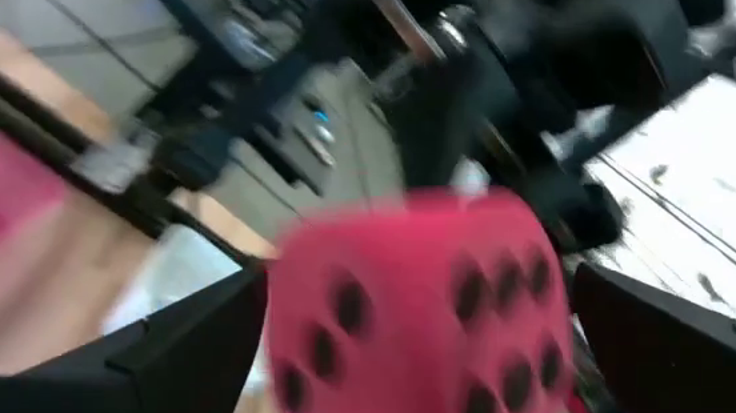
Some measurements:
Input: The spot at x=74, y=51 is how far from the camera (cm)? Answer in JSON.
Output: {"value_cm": 217.6}
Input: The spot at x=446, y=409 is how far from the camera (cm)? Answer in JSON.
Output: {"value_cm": 9.9}
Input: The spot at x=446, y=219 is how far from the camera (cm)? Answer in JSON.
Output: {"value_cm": 11.1}
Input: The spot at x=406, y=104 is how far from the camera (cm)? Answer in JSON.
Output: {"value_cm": 19.2}
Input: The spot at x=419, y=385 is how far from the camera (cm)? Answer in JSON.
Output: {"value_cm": 9.8}
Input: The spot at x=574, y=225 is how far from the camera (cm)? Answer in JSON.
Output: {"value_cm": 23.6}
